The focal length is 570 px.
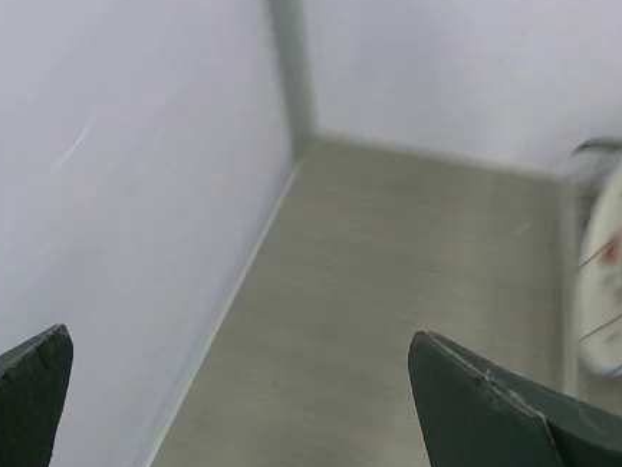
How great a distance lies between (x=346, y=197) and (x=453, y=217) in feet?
0.42

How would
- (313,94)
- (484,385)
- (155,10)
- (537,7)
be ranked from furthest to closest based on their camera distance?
(313,94) > (537,7) > (155,10) > (484,385)

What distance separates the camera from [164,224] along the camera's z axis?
0.50 meters

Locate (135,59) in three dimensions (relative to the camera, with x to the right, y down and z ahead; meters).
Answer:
(-0.132, -0.130, 0.420)

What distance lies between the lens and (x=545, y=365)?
0.56 m

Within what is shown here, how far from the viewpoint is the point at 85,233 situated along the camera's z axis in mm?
408

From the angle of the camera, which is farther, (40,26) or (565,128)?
(565,128)

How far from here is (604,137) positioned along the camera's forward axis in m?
0.63

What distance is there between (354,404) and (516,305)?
0.652 feet

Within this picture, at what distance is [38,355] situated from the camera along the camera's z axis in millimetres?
117

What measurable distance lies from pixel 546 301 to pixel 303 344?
253 mm

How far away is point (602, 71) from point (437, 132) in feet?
0.61

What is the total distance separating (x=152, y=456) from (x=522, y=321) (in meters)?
0.40

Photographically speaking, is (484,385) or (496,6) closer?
(484,385)

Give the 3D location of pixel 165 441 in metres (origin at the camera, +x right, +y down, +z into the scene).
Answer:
(-0.146, 0.209, 0.543)

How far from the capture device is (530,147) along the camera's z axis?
0.68m

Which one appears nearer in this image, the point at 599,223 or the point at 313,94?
the point at 599,223

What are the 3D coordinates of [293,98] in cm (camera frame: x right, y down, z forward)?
(-2.3, -16.5, 70.5)

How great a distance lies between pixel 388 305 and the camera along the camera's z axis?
2.005ft

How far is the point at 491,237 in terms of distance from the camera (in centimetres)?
64.9

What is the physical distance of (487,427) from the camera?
10.4 cm

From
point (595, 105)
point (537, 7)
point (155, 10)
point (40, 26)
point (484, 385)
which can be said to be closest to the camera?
point (484, 385)

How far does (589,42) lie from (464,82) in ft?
0.41
